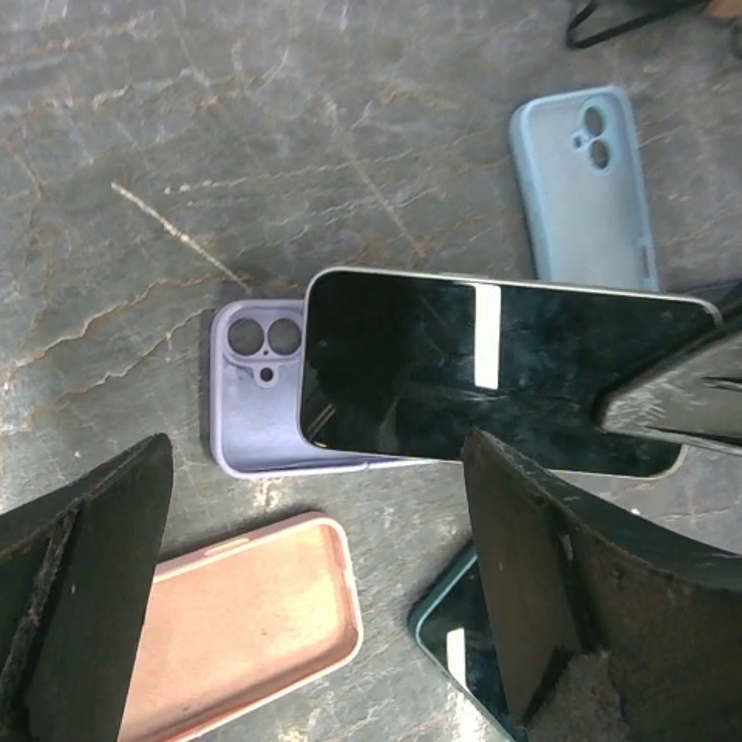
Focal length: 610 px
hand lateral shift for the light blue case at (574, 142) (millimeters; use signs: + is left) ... -136
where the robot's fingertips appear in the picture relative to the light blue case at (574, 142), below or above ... below
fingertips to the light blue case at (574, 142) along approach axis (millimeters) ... 220
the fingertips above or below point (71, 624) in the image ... above
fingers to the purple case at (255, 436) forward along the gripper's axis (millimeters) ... 68
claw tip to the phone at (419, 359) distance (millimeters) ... 80
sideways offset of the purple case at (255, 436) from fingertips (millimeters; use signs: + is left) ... +28
